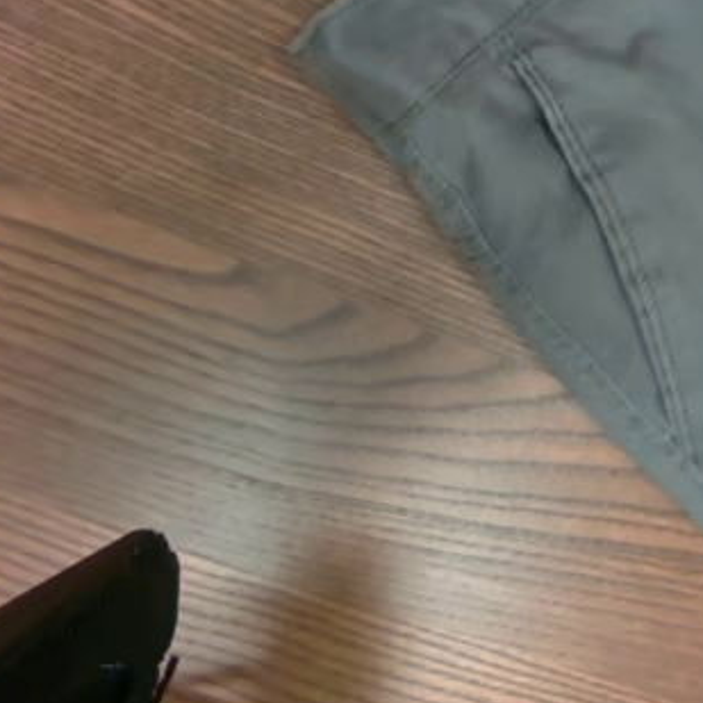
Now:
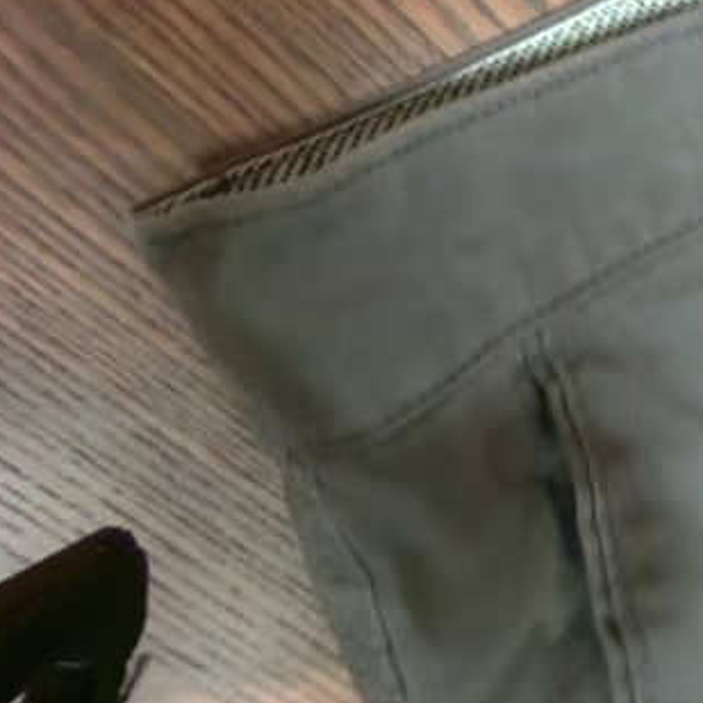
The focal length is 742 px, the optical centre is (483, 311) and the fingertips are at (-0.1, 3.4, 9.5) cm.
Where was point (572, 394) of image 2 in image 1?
[529, 63]
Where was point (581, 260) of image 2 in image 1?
out of view
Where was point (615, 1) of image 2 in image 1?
out of view
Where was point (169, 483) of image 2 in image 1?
[350, 202]
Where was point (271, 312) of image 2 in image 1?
[357, 58]
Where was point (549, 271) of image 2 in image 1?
[499, 4]
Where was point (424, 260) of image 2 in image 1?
[426, 15]
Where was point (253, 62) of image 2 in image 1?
out of view
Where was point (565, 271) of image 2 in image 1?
[508, 2]
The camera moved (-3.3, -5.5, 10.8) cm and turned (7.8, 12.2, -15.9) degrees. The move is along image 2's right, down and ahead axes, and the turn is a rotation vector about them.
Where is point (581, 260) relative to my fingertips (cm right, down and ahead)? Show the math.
Match in image 1: out of view, so can't triangulate
Depth by eye: about 14.0 cm
Right of the camera = (x - centre x) * depth / focal length = (581 - 483) * 14.0 / 742 = 1.8 cm
Down from the camera = (y - centre y) * depth / focal length = (260 - 311) * 14.0 / 742 = -1.0 cm
Offset = (right, down, depth) - fingertips = (1.8, -1.0, 14.0) - (-0.1, 3.4, 9.5) = (1.9, -4.4, 4.5) cm
Between the fingers? no
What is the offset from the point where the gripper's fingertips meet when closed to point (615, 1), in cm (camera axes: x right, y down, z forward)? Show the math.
Match in image 1: out of view, so can't triangulate
Depth by eye: about 13.8 cm
Right of the camera = (x - centre x) * depth / focal length = (615 - 483) * 13.8 / 742 = 2.5 cm
Down from the camera = (y - centre y) * depth / focal length = (1 - 311) * 13.8 / 742 = -5.8 cm
Offset = (right, down, depth) - fingertips = (2.5, -5.8, 13.8) - (-0.1, 3.4, 9.5) = (2.6, -9.2, 4.3) cm
Between the fingers? no
